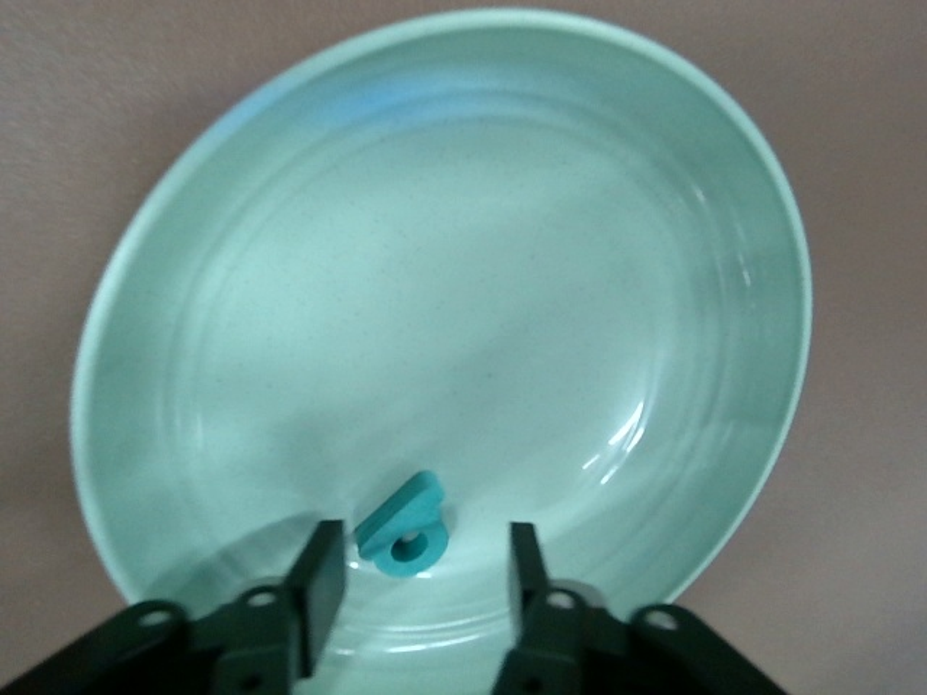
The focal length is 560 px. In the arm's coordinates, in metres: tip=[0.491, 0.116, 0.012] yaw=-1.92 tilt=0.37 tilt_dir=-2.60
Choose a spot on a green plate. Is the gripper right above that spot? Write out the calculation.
Green plate: at (487, 249)
Going straight down, the gripper lands at: (424, 537)
Gap right in the image ≈ 0.021 m
Gap up in the image ≈ 0.085 m
Image right, in the arm's axes = (cos(yaw), sin(yaw)) = (cos(-1.92), sin(-1.92)) = (-0.342, -0.940)
Image up, in the arm's axes = (-sin(yaw), cos(yaw)) = (0.940, -0.342)
Move = gap right * image right + gap up * image up = 0.021 * (-0.342, -0.940) + 0.085 * (0.940, -0.342) = (0.073, -0.049) m
New position = tip + move = (0.491, 0.116) + (0.073, -0.049) = (0.564, 0.067) m
Length of the move = sqrt(0.073^2 + (-0.049)^2) = 0.088 m
Lined up (within 0.02 m)? 0.088 >= 0.02, so no
